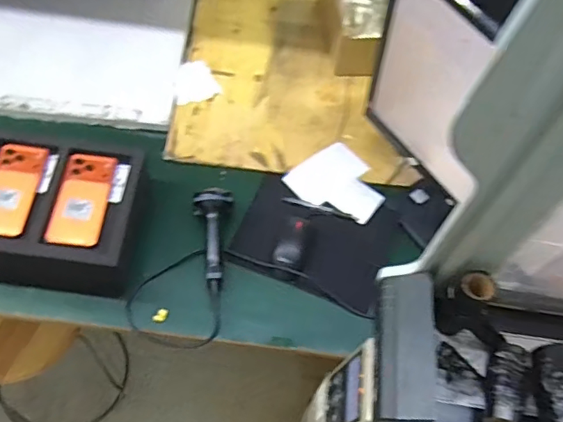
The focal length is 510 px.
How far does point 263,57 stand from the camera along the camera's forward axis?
111.6 cm

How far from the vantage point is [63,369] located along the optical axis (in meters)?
1.41

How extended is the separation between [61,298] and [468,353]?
0.62m

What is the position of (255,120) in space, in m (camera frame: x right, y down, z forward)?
(-0.051, -0.161, 1.005)

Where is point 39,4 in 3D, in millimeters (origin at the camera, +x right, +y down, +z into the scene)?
(-504, -417, 1121)

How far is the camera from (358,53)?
1.06 m

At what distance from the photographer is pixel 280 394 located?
139.7cm

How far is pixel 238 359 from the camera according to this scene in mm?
1436

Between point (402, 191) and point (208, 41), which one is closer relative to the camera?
point (402, 191)

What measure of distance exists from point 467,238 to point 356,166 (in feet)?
1.63

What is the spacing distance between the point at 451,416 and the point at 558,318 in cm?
18.0

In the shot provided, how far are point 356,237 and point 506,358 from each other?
0.43m

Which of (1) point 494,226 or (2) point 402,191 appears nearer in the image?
(1) point 494,226

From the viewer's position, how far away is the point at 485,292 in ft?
1.66

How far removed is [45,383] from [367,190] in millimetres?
1086

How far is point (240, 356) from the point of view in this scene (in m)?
1.44

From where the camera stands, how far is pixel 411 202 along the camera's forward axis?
0.94 m

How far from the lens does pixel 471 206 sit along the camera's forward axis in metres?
0.45

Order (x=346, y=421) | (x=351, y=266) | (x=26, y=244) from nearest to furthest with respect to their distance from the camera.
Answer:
(x=346, y=421), (x=26, y=244), (x=351, y=266)

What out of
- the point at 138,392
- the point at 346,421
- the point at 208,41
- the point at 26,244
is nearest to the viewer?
the point at 346,421

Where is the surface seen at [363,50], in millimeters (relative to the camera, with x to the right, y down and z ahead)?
(152, -294, 1058)

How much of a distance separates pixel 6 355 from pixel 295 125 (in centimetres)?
75.9

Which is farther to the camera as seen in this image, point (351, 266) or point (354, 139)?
point (354, 139)
